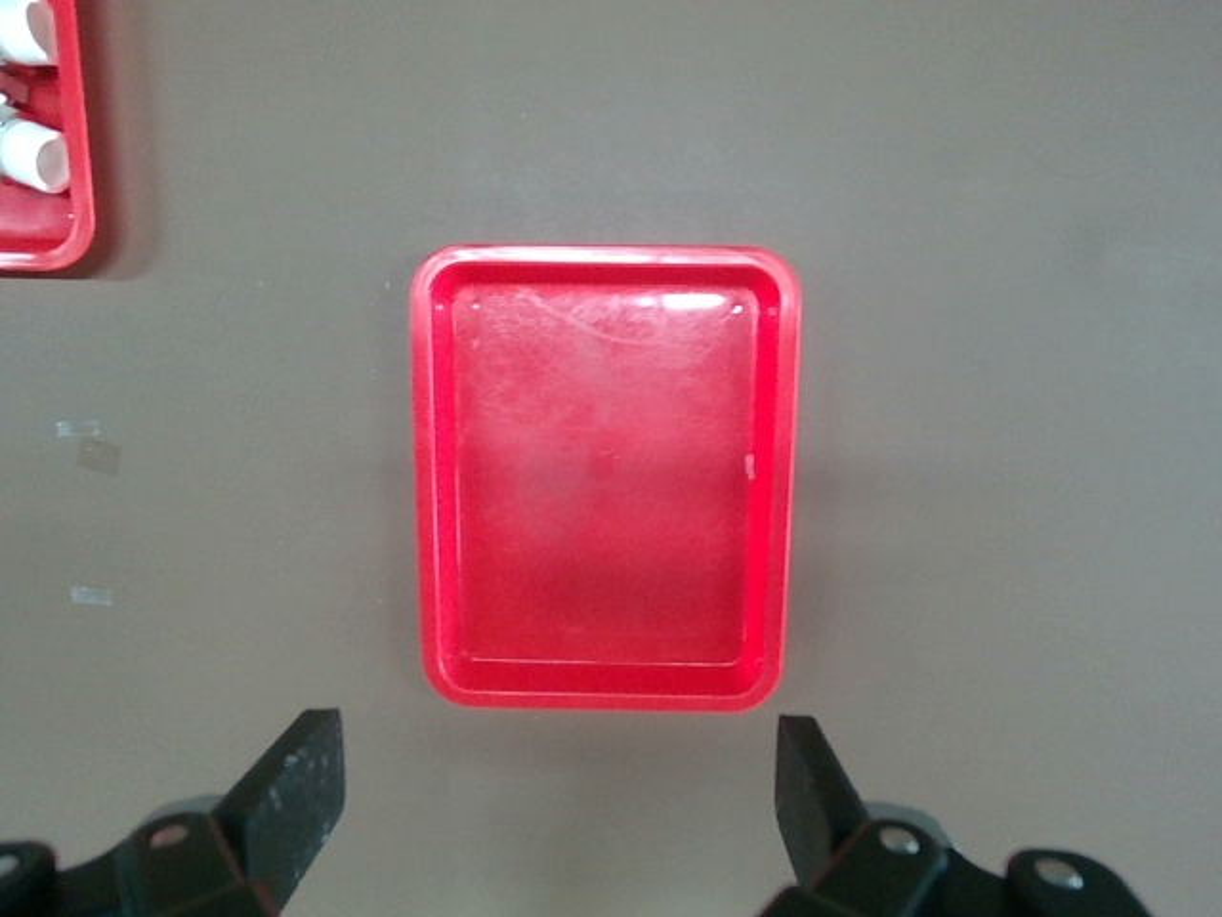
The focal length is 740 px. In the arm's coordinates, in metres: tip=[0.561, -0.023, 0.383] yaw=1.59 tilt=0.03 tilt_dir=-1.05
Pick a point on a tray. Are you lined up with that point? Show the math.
Tray: pixel (602, 478)
Spot straight below the gripper: (611, 473)
Error right in the picture ≈ -0.007 m
Error up in the picture ≈ -0.004 m
Picture right, in the arm's axes = (cos(yaw), sin(yaw)) = (cos(1.59), sin(1.59)) = (-0.019, 1.000)
Picture up, in the arm's axes = (-sin(yaw), cos(yaw)) = (-1.000, -0.019)
Move = error right * picture right + error up * picture up = -0.007 * (-0.019, 1.000) + (-0.004) * (-1.000, -0.019) = (0.004, -0.007) m
Target = tip + move = (0.561, -0.023) + (0.004, -0.007) = (0.565, -0.030) m
Length of the move = sqrt(0.004^2 + (-0.007)^2) = 0.008 m
Lined up (within 0.02 m)? 0.008 < 0.02, so yes
